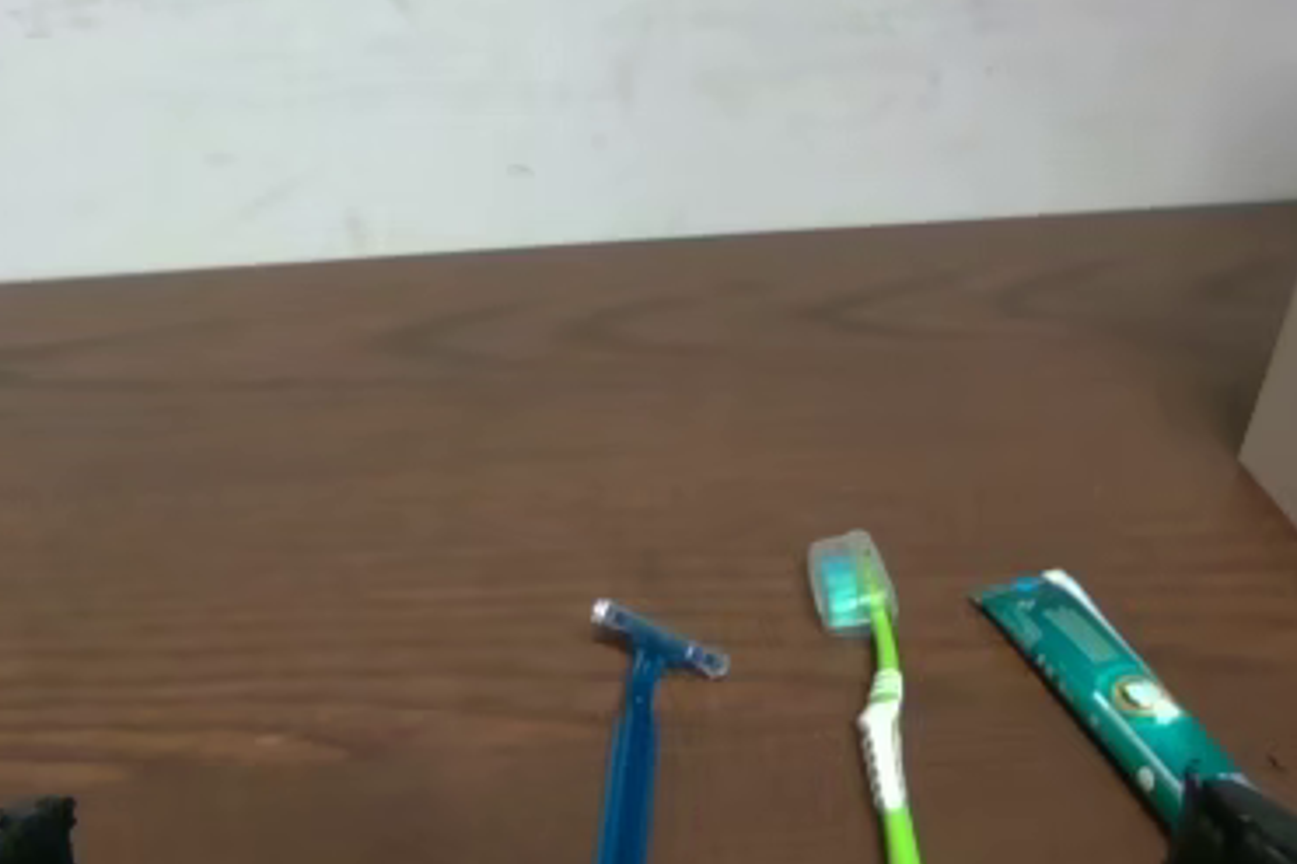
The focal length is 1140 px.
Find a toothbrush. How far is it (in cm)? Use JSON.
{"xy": [851, 585], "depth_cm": 35.9}
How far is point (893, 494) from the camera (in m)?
0.422
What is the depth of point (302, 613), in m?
0.375
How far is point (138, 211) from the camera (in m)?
0.583
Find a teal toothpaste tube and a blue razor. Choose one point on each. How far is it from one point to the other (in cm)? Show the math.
Teal toothpaste tube: at (1155, 739), depth ≈ 29.8 cm
Blue razor: at (665, 652), depth ≈ 34.9 cm
Offset in the image plane ≈ 12.7 cm
Depth offset = 34.9 - 29.8 = 5.1 cm
Distance = √(offset in the image plane² + depth offset²) = √(12.7² + 5.1²) = 13.7 cm
